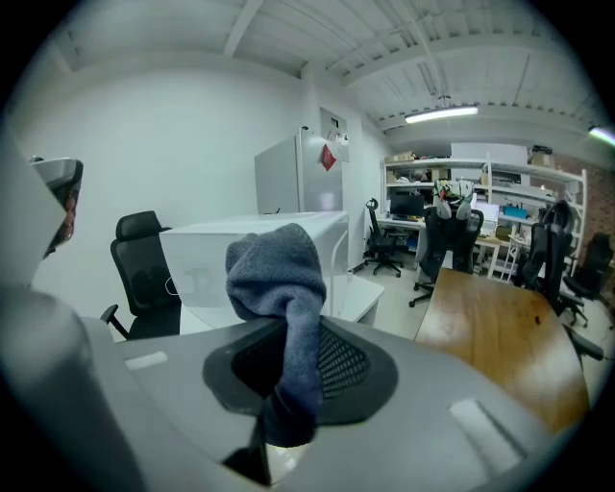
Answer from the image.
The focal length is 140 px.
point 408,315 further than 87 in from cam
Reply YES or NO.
NO.

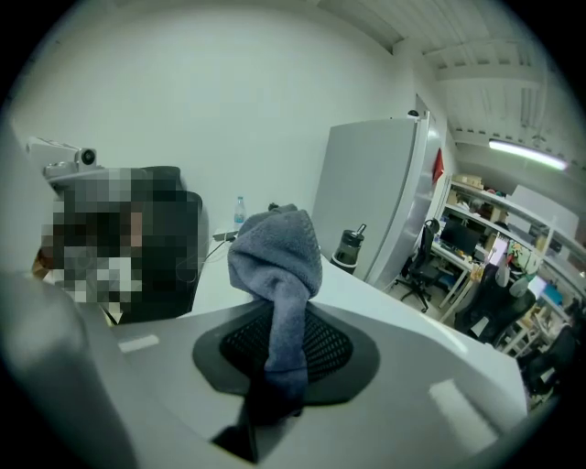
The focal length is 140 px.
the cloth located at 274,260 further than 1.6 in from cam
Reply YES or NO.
YES.

